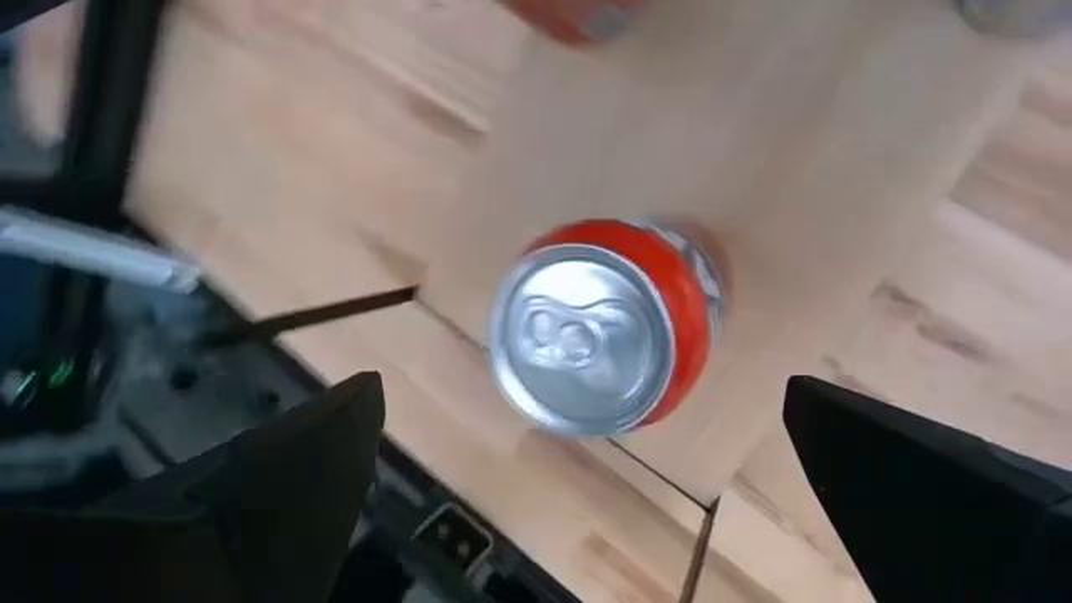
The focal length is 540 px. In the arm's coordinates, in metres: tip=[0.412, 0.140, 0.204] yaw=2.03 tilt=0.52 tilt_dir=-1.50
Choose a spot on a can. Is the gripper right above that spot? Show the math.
Can: pixel (608, 298)
Spot straight below the gripper: (668, 339)
Offset right in the picture ≈ -0.018 m
Offset up in the picture ≈ 0.011 m
Picture right, in the arm's axes = (cos(yaw), sin(yaw)) = (cos(2.03), sin(2.03)) = (-0.443, 0.896)
Picture up, in the arm's axes = (-sin(yaw), cos(yaw)) = (-0.896, -0.443)
Move = offset right × picture right + offset up × picture up = -0.018 × (-0.443, 0.896) + 0.011 × (-0.896, -0.443) = (-0.002, -0.021) m
Goal = tip + move = (0.412, 0.140) + (-0.002, -0.021) = (0.410, 0.119) m
Length of the move = √((-0.002)² + (-0.021)²) = 0.021 m
Lined up (within 0.02 m)? 0.021 ≥ 0.02, so no
